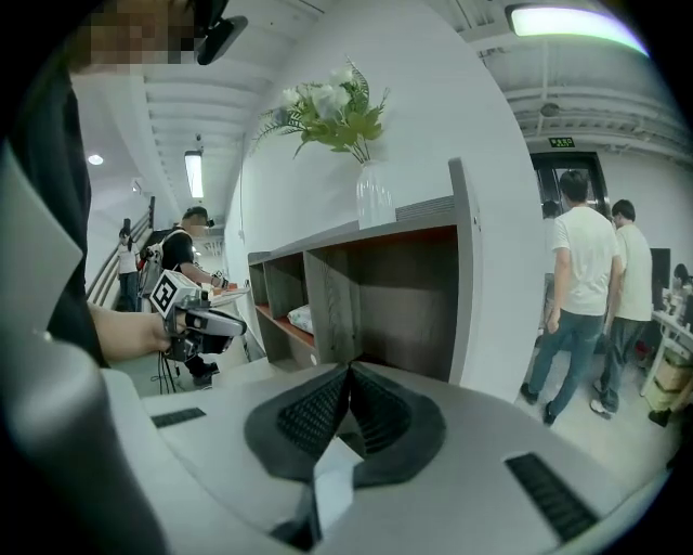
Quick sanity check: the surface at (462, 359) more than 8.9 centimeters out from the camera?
yes
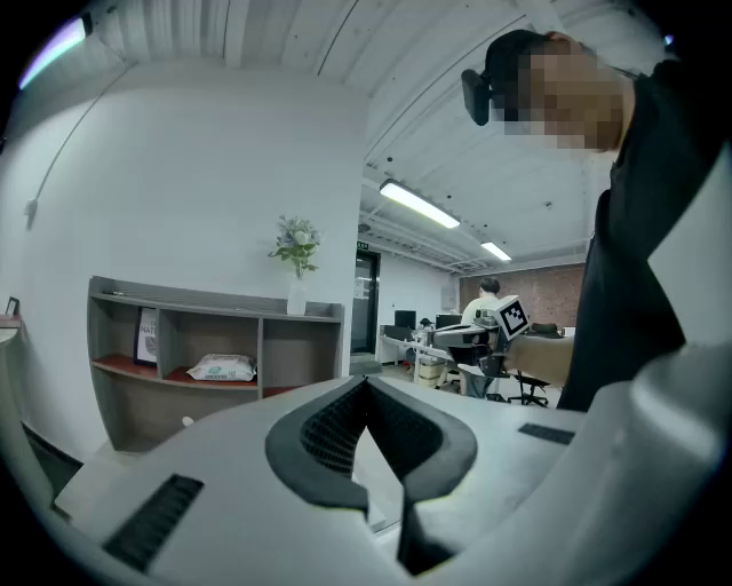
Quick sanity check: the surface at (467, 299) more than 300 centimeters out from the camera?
yes
